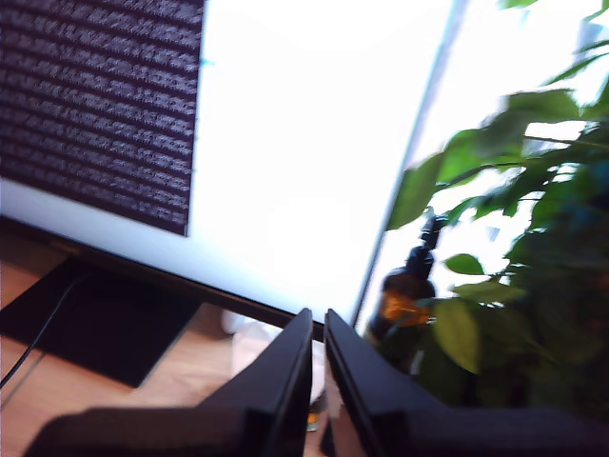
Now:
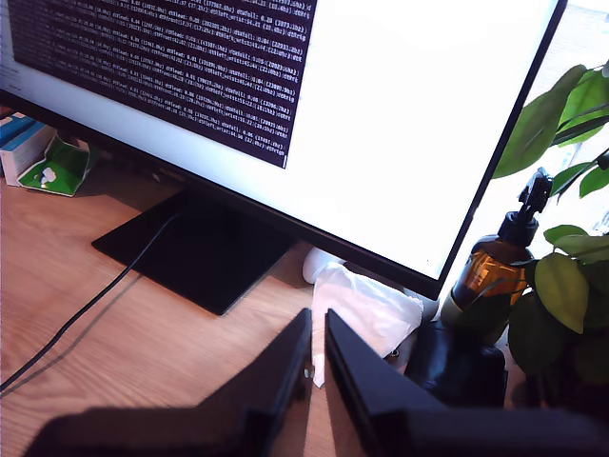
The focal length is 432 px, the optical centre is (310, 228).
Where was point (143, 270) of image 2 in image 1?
[45, 348]
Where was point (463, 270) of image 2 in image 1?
[376, 303]
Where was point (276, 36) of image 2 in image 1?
[161, 110]
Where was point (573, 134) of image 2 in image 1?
[455, 181]
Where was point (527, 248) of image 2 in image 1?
[428, 280]
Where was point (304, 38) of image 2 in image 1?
[192, 111]
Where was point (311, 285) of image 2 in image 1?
[231, 335]
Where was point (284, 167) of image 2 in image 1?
[186, 235]
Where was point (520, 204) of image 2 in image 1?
[421, 240]
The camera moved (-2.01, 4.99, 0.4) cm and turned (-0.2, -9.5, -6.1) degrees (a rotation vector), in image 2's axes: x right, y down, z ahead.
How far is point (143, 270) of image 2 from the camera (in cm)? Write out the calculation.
Match in image 1: (45, 348)
Lens distortion: small
With the camera's turn undone = (45, 348) rotated by (0.2, 9.5, 6.1) degrees = (125, 314)
Shift in y = 314 - 270 = 44 px
Pixels from centre = 314 - 228 = 86 px
Depth = (focal length * move down - pixels from centre * move ahead) / shift = (432 * 4.99 - 86 * 0.4) / 44 = (2155.68 - 34.4) / 44 = 2121.28 / 44 = 48.2 cm
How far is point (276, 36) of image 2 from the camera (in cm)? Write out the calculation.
Match in image 1: (161, 110)
Lens distortion: small
With the camera's turn undone = (161, 110) rotated by (0.2, 9.5, 6.1) degrees = (250, 102)
Shift in y = 102 - 36 = 66 px
Pixels from centre = 102 - 228 = -126 px
Depth = (focal length * move down - pixels from centre * move ahead) / shift = (432 * 4.99 - (-126) * 0.4) / 66 = (2155.68 - (-50.4)) / 66 = 2206.08 / 66 = 33.4 cm
